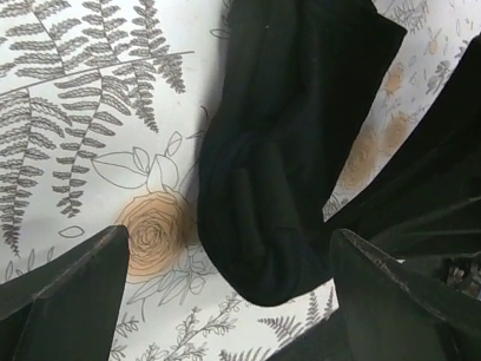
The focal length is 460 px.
How should I move, left or right, to get my gripper in line with the black fabric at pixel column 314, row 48?
A: left
B: right
B

Given the gripper's current pointing direction, how far ahead of the fingertips is the black fabric?
A: 0.09 metres
B: 0.15 metres
A

